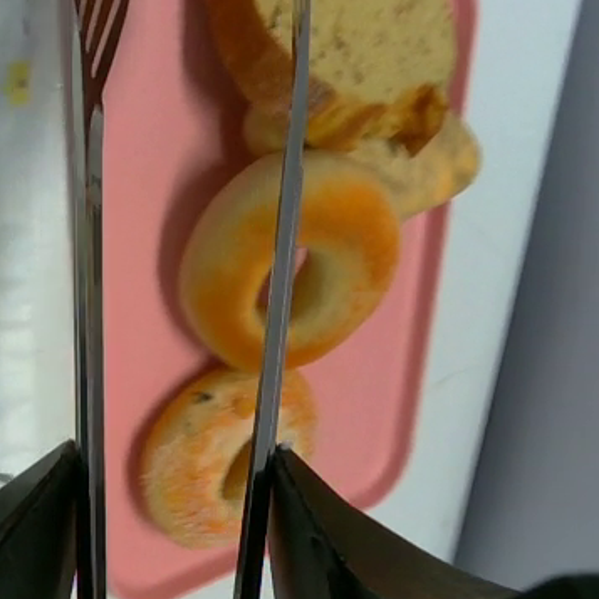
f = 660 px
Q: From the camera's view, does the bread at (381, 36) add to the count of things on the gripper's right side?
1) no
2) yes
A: 2
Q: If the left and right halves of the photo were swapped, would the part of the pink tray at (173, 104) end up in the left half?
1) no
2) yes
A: 1
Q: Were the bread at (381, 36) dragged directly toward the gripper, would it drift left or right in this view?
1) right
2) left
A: 2
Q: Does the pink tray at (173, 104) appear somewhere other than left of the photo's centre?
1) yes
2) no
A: 2
